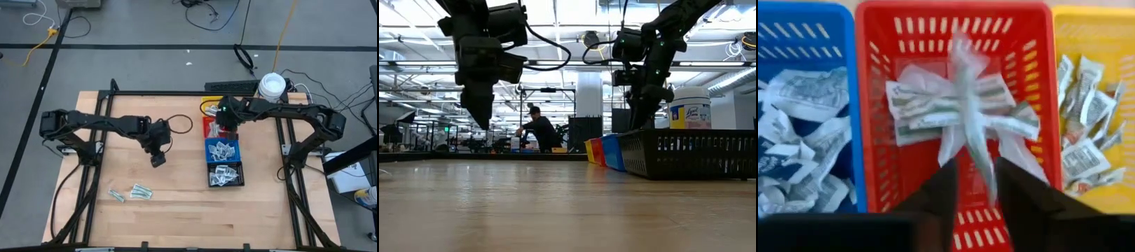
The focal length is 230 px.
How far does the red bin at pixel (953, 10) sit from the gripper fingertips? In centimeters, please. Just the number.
8.9
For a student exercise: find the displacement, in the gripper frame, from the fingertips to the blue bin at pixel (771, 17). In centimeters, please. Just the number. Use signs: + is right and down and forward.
(-10.4, -6.8, 3.2)
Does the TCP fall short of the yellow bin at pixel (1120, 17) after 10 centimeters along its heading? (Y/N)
N.
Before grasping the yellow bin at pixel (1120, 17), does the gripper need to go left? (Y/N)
N.
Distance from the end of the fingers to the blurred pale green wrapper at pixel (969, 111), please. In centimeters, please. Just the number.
4.6
